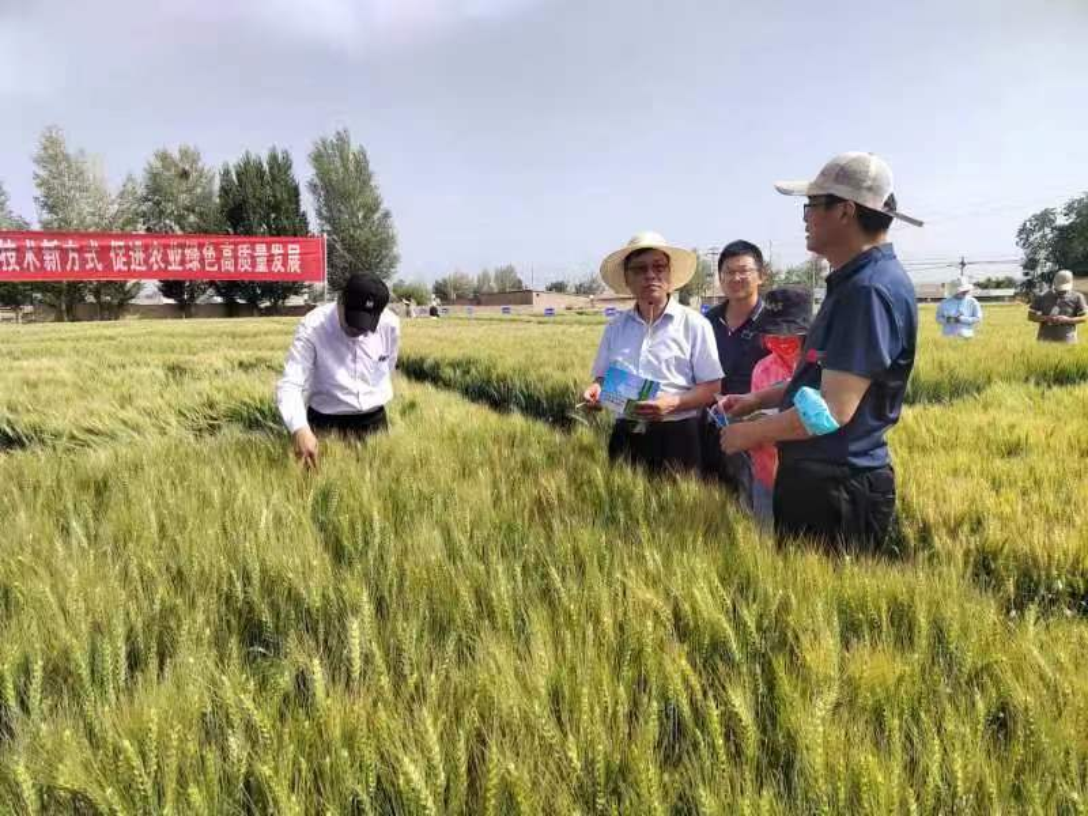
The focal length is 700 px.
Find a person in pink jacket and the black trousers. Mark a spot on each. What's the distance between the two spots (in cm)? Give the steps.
Person in pink jacket: pixel (777, 371), depth ~ 235.5 cm
Black trousers: pixel (834, 505), depth ~ 154.6 cm
Difference in the image plane ~ 36.7 cm
Depth difference = 235.5 - 154.6 = 80.9 cm
Distance = sqrt(difference in the image plane**2 + depth difference**2) = sqrt(36.7**2 + 80.9**2) = 88.8 cm
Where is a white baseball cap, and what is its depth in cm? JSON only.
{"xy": [852, 182], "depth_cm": 144.8}
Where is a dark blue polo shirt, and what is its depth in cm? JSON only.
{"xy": [860, 350], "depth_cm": 137.8}
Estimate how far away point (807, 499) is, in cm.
158.5
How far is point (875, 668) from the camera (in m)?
0.952
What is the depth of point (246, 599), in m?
1.204
